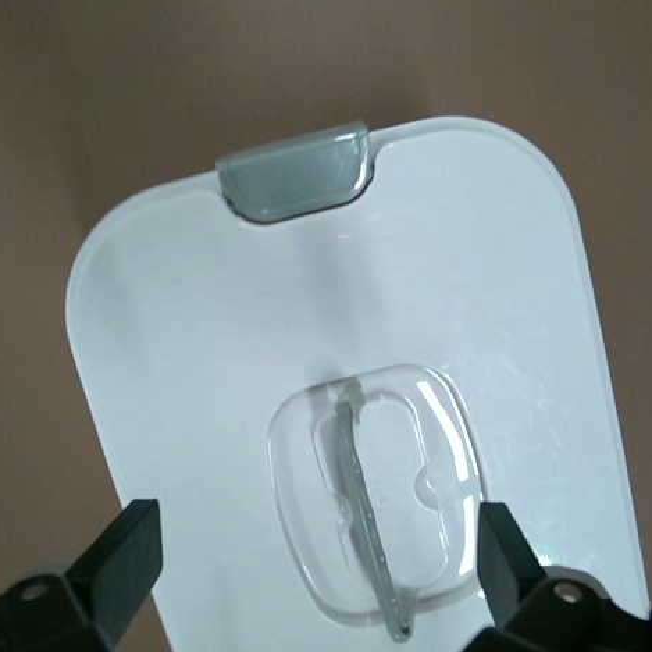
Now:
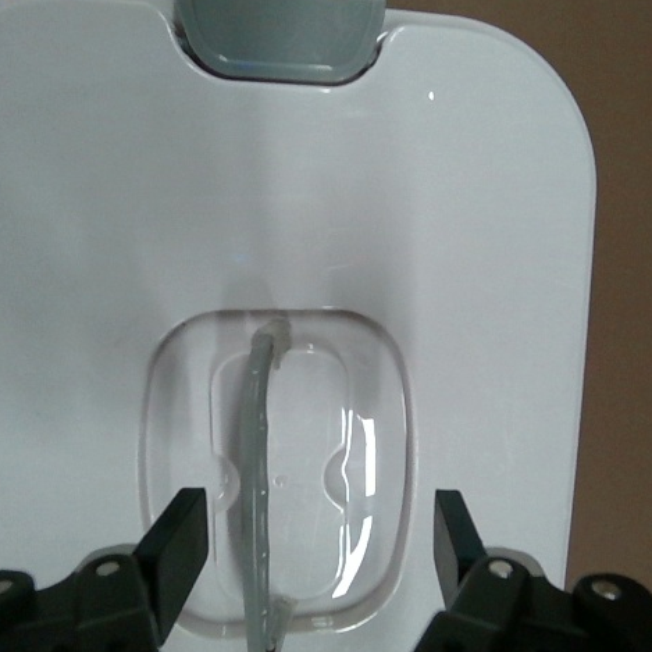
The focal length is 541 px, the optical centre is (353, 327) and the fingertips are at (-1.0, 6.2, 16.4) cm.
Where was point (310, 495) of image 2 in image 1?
[408, 506]
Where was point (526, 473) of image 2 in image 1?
[576, 453]
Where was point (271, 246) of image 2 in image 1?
[332, 333]
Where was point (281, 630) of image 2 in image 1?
[411, 612]
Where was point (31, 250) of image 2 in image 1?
[169, 381]
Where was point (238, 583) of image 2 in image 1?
[369, 583]
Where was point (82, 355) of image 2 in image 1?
[219, 443]
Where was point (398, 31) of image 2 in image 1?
[383, 148]
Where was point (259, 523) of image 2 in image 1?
[372, 536]
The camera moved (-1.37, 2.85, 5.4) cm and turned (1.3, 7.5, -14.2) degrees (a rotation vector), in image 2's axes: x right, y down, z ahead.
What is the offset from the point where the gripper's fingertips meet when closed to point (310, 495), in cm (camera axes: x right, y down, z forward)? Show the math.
Same point in image 1: (408, 506)
Lens distortion: small
Without the rotation = (408, 506) rotated by (-1.3, -7.5, 14.2) degrees = (290, 519)
Disparity in y = 519 - 495 = 24 px
Pixels from centre = 519 - 327 = 192 px
Depth = (focal length × move down - pixels from centre × move ahead) / disparity = (541 × 2.85 - 192 × 5.4) / 24 = (1541.85 - 1036.8) / 24 = 505.05 / 24 = 21.0 cm
Right of the camera = (x - centre x) × depth / focal length = (310 - 353) × 21.0 / 541 = -1.7 cm
Down from the camera = (y - centre y) × depth / focal length = (495 - 327) × 21.0 / 541 = 6.5 cm
Offset = (right, down, depth) - fingertips = (-1.7, 6.5, 21.0) - (-1.0, 6.2, 16.4) = (-0.7, 0.3, 4.6) cm
Between the fingers? no
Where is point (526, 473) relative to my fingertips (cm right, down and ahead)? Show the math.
Same point in image 1: (576, 453)
Lens distortion: small
Without the rotation = (576, 453) rotated by (-1.3, -7.5, 14.2) degrees = (462, 501)
Disparity in x = 462 - 526 = -64 px
Pixels from centre = 462 - 353 = 109 px
Depth = (focal length × move right - pixels from centre × move ahead) / disparity = (541 × (-1.37) - 109 × 5.4) / (-64) = (-741.17 - 588.6) / (-64) = -1329.77 / (-64) = 20.8 cm
Right of the camera = (x - centre x) × depth / focal length = (526 - 353) × 20.8 / 541 = 6.7 cm
Down from the camera = (y - centre y) × depth / focal length = (473 - 327) × 20.8 / 541 = 5.6 cm
Offset = (right, down, depth) - fingertips = (6.7, 5.6, 20.8) - (-1.0, 6.2, 16.4) = (7.7, -0.6, 4.4) cm
Between the fingers? no
